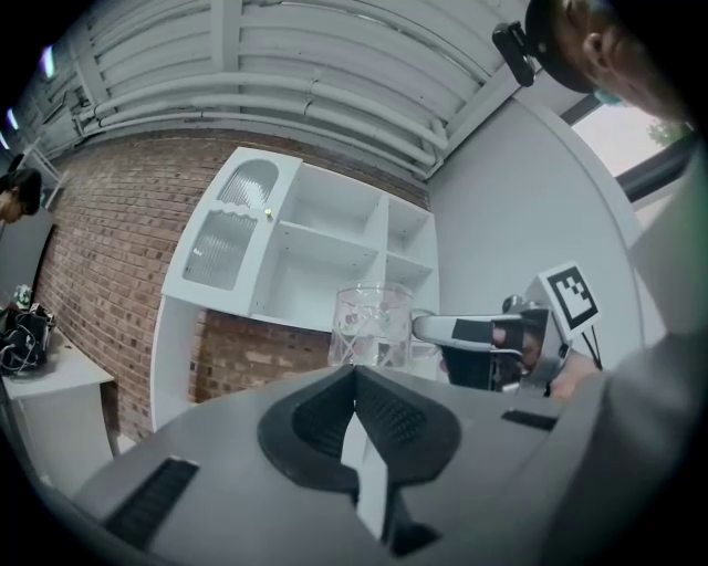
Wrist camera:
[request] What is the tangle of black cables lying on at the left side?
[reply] A white table or desk
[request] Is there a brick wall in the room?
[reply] Yes, there is.
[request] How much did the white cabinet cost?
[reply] The photo can't show what the cabinet cost.
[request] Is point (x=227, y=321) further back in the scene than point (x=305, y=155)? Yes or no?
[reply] no
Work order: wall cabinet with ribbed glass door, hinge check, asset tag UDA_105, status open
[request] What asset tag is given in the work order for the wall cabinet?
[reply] UDA_105
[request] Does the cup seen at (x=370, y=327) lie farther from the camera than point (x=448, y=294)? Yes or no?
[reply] no
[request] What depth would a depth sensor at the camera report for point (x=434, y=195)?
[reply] Depth: 52.2 in.
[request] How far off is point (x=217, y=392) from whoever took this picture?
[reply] Somewhere near 21.6 in.
